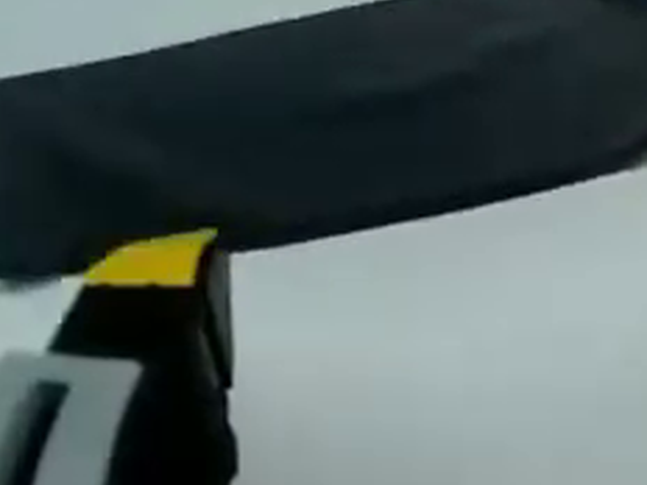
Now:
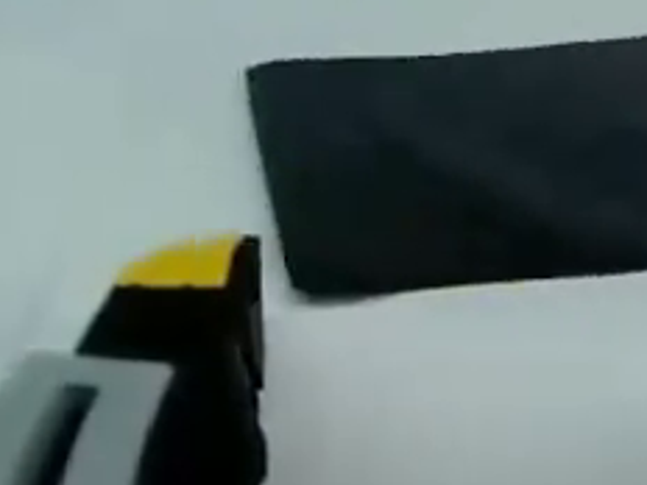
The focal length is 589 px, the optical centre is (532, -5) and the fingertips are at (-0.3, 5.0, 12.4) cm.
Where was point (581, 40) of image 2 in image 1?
[263, 23]
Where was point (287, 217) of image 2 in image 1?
out of view
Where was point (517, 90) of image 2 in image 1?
[205, 77]
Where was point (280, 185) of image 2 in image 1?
out of view
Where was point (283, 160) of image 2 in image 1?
out of view
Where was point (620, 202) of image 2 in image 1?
[295, 174]
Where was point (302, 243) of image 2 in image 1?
[0, 239]
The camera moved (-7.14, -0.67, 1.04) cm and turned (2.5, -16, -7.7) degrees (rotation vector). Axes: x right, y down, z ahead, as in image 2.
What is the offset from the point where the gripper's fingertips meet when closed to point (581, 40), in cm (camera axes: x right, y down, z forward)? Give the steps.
Match in image 1: (263, 23)
Lens distortion: too large to triangulate
Estimated depth ≈ 25.4 cm
Right of the camera = (x - centre x) · depth / focal length = (581 - 532) · 25.4 / 589 = 2.1 cm
Down from the camera = (y - centre y) · depth / focal length = (40 - (-5)) · 25.4 / 589 = 1.9 cm
From the fingertips = (right, down, depth) - fingertips = (2.1, 1.9, 25.4) - (-0.3, 5.0, 12.4) = (2.4, -3.1, 13.0) cm
Between the fingers? no
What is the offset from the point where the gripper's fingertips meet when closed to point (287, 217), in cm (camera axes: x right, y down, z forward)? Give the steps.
Match in image 1: out of view, so can't triangulate
Estimated depth ≈ 14.4 cm
Right of the camera ≈ -6.8 cm
Down from the camera ≈ 6.1 cm
From the fingertips = (right, down, depth) - fingertips = (-6.8, 6.1, 14.4) - (-0.3, 5.0, 12.4) = (-6.5, 1.1, 2.0) cm
Between the fingers? no
